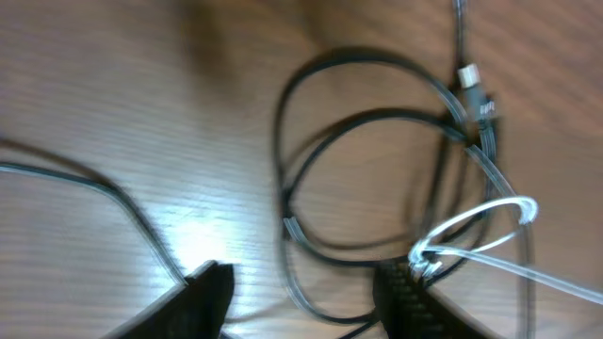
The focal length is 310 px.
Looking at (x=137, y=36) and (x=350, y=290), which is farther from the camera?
(x=350, y=290)

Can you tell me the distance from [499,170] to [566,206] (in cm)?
9.4

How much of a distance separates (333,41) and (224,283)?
0.414ft

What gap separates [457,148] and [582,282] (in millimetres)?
241

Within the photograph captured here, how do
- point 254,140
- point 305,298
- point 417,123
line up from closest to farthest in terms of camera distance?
point 254,140 < point 417,123 < point 305,298

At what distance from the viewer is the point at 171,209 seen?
162 mm

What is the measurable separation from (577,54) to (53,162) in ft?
1.041

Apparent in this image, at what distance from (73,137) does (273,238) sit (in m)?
0.114

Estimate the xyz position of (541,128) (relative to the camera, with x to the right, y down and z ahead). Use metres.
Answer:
(0.172, -0.030, 0.219)

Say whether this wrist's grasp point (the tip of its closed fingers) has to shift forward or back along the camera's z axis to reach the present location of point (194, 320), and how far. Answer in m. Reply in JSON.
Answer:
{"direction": "back", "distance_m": 0.032}

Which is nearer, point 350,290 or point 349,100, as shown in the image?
point 349,100

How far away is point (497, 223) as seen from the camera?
0.787ft

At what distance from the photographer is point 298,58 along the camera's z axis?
0.508ft

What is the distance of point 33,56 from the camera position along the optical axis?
0.125m

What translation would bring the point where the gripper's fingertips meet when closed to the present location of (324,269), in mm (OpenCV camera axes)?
(15, 33, 110)

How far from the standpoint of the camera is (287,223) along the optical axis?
18.5 centimetres

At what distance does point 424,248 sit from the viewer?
215 mm

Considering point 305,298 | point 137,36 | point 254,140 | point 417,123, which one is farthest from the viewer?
point 305,298

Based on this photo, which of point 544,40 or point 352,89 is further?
point 544,40

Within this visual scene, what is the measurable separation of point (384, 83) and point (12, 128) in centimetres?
17.9

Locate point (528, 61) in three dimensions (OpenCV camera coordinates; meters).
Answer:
(0.146, -0.071, 0.197)

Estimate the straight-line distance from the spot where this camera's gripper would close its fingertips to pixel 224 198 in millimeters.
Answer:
87

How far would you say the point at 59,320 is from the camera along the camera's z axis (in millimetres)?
165

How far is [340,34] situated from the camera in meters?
0.157

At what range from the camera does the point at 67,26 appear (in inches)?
4.91

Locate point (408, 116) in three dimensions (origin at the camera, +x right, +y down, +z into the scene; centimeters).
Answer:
(6.3, -3.2, 18.4)

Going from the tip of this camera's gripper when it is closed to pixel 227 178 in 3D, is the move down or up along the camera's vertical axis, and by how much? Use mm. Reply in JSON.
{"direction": "up", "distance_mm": 29}
